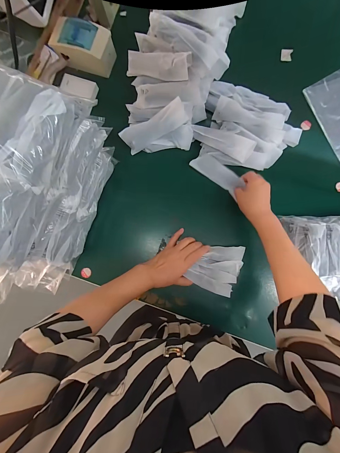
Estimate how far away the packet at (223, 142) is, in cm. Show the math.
Opposite edges: (192, 125), (250, 156)
Physical size ≈ 14.7 cm
Size in the image = √((250 − 192)² + (156 − 125)²) = 66 px
Focal length ≈ 210 px
Distance from the camera = focal length × physical size / size in the image = 210 × 14.7 / 66 = 46.8 cm
